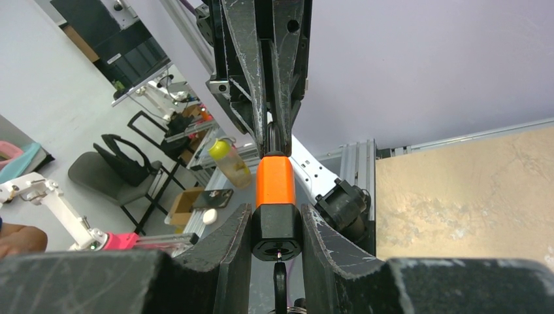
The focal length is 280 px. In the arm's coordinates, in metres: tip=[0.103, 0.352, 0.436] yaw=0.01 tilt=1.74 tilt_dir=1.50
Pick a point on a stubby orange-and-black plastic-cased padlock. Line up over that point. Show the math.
Stubby orange-and-black plastic-cased padlock: at (276, 216)
Spot straight below the gripper: (278, 211)
Offset right in the image: about 0.007 m
Offset up in the image: about -0.020 m
Image right, in the arm's axes = (cos(yaw), sin(yaw)) = (cos(0.01), sin(0.01)) = (1.000, 0.010)
Image up, in the arm's axes = (-sin(yaw), cos(yaw)) = (-0.010, 1.000)
Move = offset right * image right + offset up * image up = 0.007 * (1.000, 0.010) + (-0.020) * (-0.010, 1.000) = (0.007, -0.020) m
Target = tip + move = (0.103, 0.352) + (0.007, -0.020) = (0.110, 0.332) m
Length of the move = sqrt(0.007^2 + (-0.020)^2) = 0.021 m
Lined up before moving (within 0.02 m)? 0.021 >= 0.02, so no
